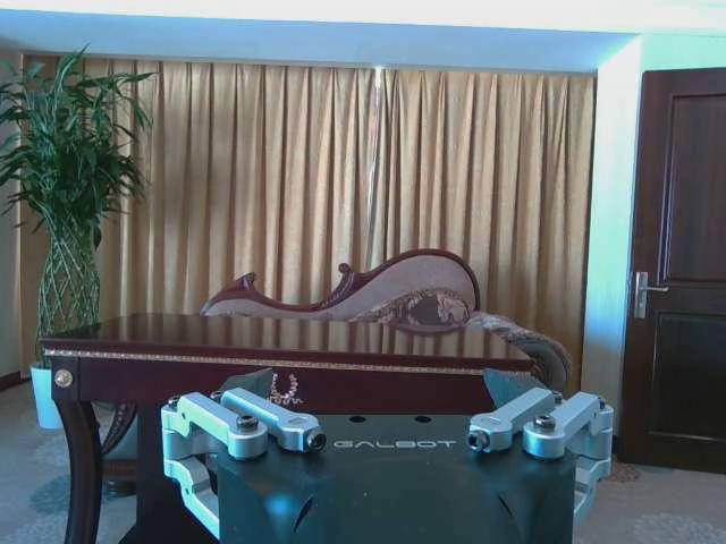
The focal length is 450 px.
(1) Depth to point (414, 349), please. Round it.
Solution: 44 inches
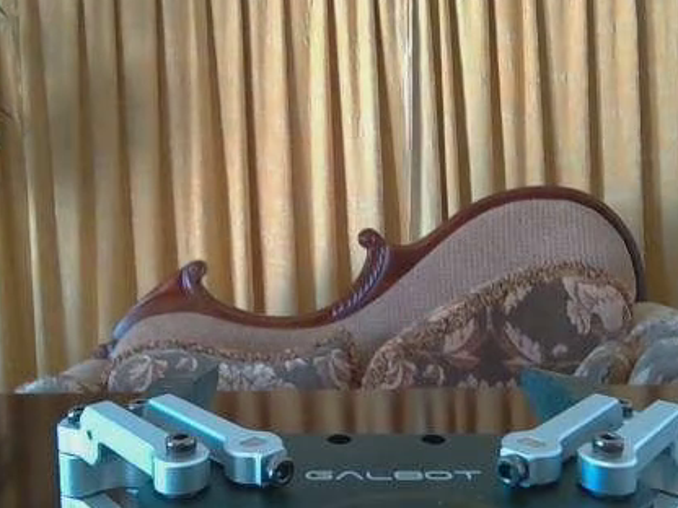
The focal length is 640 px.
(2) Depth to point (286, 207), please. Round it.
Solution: 99 inches
